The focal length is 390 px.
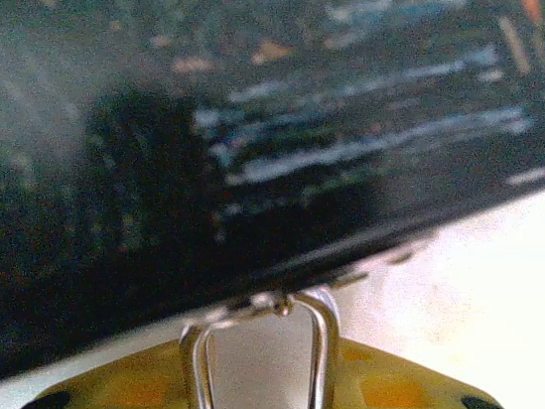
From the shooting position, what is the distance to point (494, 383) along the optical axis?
12.6 centimetres

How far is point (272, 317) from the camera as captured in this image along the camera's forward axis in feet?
0.370

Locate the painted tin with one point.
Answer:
[249, 117]

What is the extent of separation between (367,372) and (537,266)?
0.320 feet

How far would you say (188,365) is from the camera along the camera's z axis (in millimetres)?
72

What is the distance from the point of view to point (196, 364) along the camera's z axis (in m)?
0.073

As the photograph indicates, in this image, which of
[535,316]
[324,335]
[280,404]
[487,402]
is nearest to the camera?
[487,402]

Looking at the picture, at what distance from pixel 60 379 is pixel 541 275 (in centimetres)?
15.3

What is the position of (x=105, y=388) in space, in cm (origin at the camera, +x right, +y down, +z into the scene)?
(-2.9, 3.2, 6.5)

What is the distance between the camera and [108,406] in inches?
2.37

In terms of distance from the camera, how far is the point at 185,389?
0.065 meters

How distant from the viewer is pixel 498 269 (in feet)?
0.430

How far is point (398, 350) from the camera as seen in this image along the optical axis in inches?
4.69

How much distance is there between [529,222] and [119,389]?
137 millimetres

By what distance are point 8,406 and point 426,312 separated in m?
0.119

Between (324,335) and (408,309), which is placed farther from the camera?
(408,309)

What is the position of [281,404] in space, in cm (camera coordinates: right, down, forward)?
(0.2, 5.6, 10.9)

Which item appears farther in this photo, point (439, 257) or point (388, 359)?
point (439, 257)
